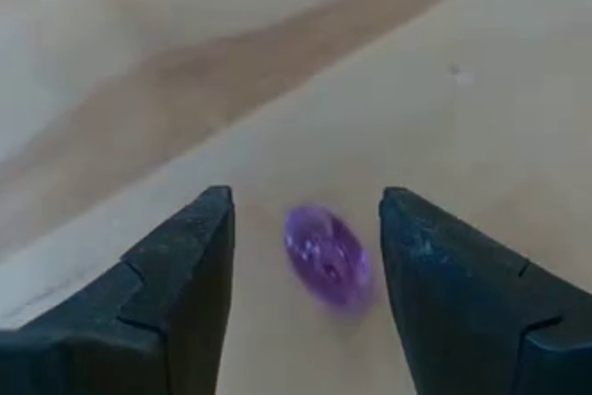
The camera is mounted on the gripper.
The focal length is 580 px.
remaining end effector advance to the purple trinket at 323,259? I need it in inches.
about 0.4 inches
